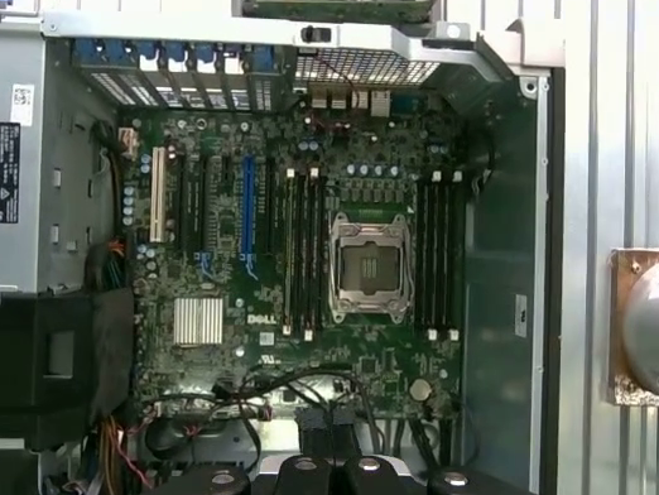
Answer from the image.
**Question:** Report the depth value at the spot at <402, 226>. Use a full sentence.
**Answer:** From where the picture was taken, the spot at <402, 226> is about 477 millimetres away.

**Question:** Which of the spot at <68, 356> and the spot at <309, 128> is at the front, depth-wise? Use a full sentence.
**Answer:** Of the spot at <68, 356> and the spot at <309, 128>, the camera is closer to the spot at <68, 356>.

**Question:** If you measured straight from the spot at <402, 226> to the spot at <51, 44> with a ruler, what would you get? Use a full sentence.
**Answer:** The straight-line distance between the spot at <402, 226> and the spot at <51, 44> is 321 millimetres.

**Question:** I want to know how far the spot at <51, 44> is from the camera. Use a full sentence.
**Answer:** The spot at <51, 44> is at a depth of 311 millimetres.

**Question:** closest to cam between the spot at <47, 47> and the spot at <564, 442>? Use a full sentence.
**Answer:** The nearer to the camera, of the spot at <47, 47> and the spot at <564, 442>, is the spot at <47, 47>.

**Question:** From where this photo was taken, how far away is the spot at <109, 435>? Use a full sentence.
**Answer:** The spot at <109, 435> has a depth from the camera of 381 millimetres.

